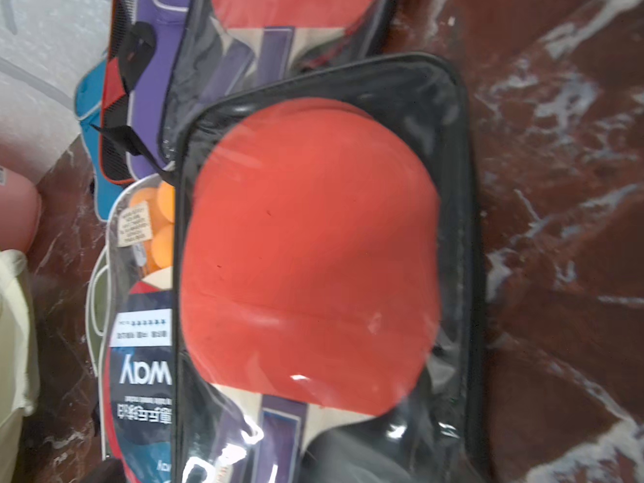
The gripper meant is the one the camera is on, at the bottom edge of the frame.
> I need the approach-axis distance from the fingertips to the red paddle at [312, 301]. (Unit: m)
Ignoring sideways offset, the red paddle at [312, 301] is ahead of the fingertips along the gripper's axis by 0.093 metres.
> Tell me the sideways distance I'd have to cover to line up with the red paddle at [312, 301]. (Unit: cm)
Laterally, the red paddle at [312, 301] lies away from the gripper tips by 1.3 centimetres to the right.
